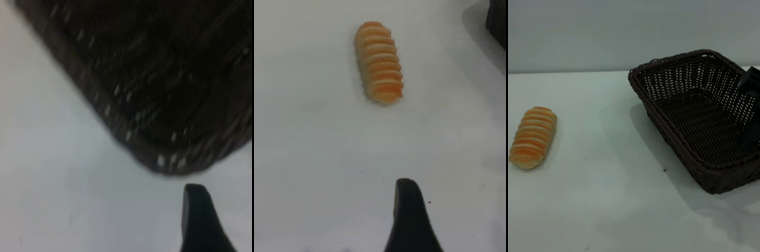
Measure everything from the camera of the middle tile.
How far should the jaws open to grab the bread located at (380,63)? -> 67 mm
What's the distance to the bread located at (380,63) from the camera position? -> 509 mm
